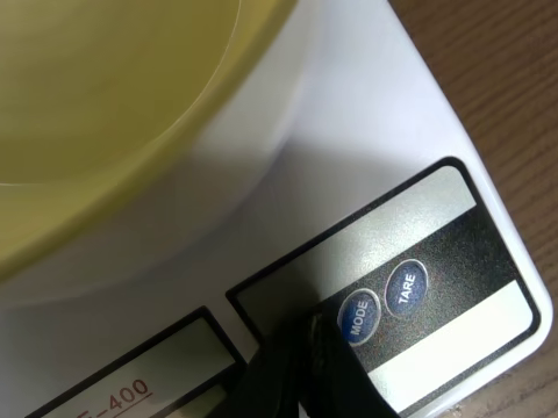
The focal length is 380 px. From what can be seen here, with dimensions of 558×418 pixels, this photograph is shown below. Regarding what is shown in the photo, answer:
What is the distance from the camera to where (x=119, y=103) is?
0.243ft

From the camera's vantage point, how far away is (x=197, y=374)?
0.095 m

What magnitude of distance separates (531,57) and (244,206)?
10.3 centimetres

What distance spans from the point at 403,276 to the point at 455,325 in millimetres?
20

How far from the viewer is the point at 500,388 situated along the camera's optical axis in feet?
0.375

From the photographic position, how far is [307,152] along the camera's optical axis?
0.302 feet

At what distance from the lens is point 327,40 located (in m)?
0.090

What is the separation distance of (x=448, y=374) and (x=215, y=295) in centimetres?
6.6

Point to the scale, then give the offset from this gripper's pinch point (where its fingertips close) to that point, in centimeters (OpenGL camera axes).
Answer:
(420,139), offset (2.9, 5.1, 0.3)

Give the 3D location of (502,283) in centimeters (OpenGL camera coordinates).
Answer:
(6.0, -2.0, -9.7)

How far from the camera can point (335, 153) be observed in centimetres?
9.2

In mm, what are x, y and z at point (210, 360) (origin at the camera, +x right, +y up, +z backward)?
(-17, -38, -95)

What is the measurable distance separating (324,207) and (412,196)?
22 millimetres

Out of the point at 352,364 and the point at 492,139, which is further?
the point at 492,139

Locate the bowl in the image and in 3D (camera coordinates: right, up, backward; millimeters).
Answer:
[72, 129], at (-39, 15, -75)

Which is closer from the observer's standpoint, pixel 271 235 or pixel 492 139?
pixel 271 235

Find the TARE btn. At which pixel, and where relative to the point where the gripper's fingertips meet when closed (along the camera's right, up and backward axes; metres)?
(407,286), offset (0.027, 0.014, 0.000)

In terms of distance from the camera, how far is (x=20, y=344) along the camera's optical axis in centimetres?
9.4

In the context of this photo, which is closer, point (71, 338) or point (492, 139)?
point (71, 338)

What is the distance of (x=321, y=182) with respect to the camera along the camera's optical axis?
0.093m

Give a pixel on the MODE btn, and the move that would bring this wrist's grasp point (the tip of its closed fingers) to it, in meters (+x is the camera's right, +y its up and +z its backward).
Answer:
(358, 314), offset (0.014, 0.007, -0.001)
